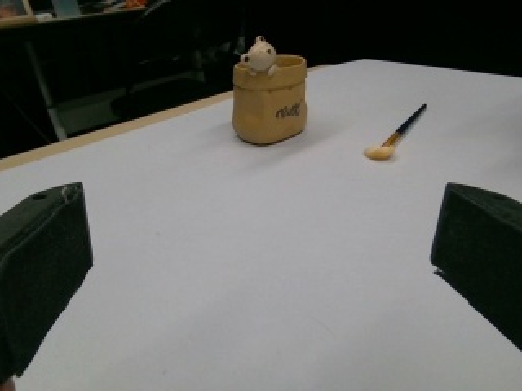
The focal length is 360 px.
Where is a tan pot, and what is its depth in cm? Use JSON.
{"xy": [268, 113], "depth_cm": 36.3}
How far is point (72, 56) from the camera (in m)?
1.49
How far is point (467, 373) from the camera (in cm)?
15.9
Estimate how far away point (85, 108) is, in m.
1.58
